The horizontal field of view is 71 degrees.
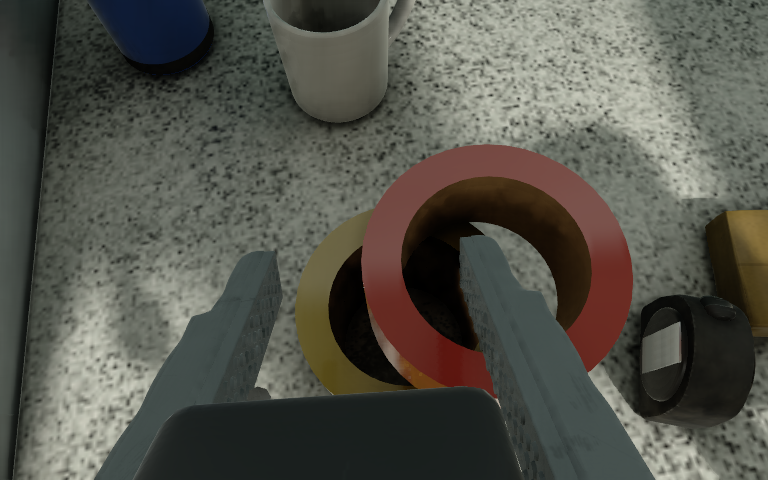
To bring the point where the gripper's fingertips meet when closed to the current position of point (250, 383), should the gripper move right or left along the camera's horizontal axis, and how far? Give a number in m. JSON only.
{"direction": "left", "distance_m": 0.027}

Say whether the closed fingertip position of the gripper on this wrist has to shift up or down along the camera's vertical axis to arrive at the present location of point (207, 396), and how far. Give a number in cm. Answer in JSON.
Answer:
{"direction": "down", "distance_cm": 2.1}

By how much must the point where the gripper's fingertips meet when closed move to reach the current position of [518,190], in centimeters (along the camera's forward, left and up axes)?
(6.6, -6.4, 3.0)

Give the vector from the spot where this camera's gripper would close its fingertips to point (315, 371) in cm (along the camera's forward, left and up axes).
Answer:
(7.8, 2.7, -5.2)

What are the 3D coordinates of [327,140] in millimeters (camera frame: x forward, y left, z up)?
(405, 43, 76)

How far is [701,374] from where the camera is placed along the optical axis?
275 mm

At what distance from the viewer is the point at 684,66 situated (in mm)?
425

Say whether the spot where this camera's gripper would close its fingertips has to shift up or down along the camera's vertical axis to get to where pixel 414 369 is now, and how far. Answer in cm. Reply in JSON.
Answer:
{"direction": "down", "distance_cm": 4.1}

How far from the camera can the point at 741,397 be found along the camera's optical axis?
0.274 m

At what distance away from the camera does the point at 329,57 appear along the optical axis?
1.111ft

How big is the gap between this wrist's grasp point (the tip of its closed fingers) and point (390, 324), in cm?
4.4

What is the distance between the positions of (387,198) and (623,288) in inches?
3.96

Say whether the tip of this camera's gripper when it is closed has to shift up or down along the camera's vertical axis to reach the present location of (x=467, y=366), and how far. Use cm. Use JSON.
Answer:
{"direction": "down", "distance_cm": 3.8}

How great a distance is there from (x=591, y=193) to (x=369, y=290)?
102mm

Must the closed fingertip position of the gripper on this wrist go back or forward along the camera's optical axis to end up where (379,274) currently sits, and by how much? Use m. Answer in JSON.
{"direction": "forward", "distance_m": 0.045}

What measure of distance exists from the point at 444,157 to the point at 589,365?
102mm

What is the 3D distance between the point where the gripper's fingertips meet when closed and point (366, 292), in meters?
0.044

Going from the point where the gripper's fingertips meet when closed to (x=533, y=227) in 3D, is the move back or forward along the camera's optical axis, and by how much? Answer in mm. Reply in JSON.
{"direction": "forward", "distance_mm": 86}

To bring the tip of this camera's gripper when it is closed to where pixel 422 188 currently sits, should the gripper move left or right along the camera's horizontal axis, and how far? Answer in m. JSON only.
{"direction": "right", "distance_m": 0.021}

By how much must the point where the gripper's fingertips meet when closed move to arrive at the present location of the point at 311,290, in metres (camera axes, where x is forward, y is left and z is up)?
(0.093, 0.031, -0.016)
